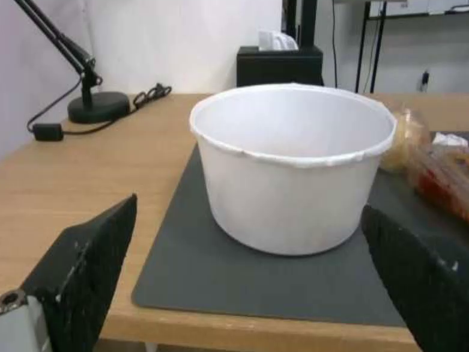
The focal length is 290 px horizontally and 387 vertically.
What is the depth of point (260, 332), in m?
0.248
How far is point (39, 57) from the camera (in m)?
0.816
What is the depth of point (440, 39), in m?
2.669
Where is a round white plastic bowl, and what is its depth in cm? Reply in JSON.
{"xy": [292, 171], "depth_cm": 24.5}
